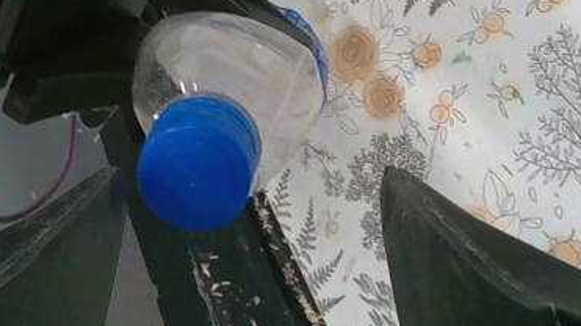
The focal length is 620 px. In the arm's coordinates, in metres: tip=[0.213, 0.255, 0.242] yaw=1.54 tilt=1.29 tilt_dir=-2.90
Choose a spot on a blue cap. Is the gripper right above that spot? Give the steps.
Blue cap: pixel (198, 163)
Where the gripper would land: (253, 180)
Gap right in the picture ≈ -0.010 m
Gap up in the picture ≈ 0.004 m
Picture right, in the arm's axes = (cos(yaw), sin(yaw)) = (cos(1.54), sin(1.54)) = (0.031, 1.000)
Picture up, in the arm's axes = (-sin(yaw), cos(yaw)) = (-1.000, 0.031)
Move = gap right · picture right + gap up · picture up = -0.010 · (0.031, 1.000) + 0.004 · (-1.000, 0.031) = (-0.004, -0.010) m
Target = tip + move = (0.213, 0.255) + (-0.004, -0.010) = (0.209, 0.245) m
Distance to move = √((-0.004)² + (-0.010)²) = 0.011 m
Lined up (within 0.02 m)? 0.011 < 0.02, so yes
